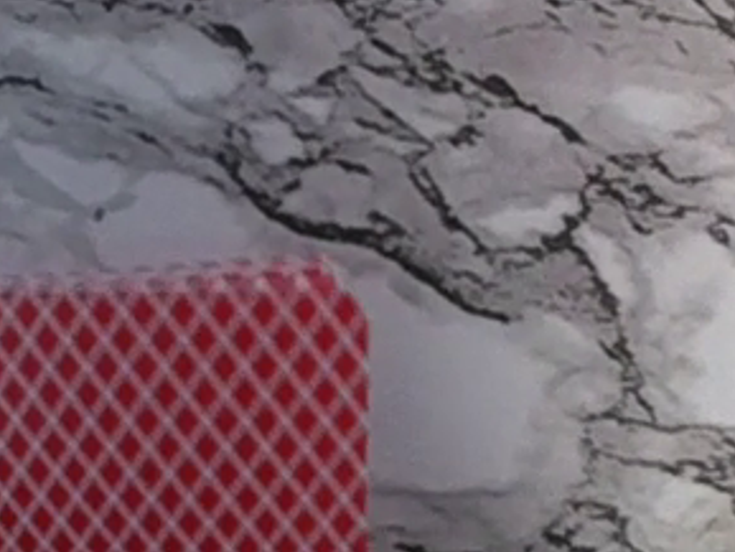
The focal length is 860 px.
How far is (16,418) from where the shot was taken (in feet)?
0.269

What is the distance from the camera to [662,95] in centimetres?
10.1

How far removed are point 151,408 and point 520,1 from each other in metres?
0.063

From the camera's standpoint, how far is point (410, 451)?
10.3 centimetres

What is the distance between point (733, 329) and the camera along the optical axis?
0.344 feet

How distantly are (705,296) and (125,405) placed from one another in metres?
0.071

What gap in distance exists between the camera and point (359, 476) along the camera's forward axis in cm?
8.5

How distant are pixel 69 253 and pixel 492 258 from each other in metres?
0.050

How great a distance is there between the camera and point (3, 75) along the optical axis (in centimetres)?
9.4

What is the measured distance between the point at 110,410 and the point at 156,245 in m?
0.023

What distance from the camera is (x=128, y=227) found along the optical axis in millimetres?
97

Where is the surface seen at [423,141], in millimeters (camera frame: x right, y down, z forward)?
(7, -16, 99)

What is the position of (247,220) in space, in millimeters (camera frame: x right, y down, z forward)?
(-14, -6, 98)

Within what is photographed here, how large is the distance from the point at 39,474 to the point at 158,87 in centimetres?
4.5

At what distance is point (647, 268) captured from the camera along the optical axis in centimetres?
10.3

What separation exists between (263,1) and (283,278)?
0.034 m

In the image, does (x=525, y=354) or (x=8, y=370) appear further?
(x=525, y=354)

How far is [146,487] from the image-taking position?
0.084 metres

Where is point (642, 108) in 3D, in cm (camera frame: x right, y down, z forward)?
(3.4, -2.0, 10.1)
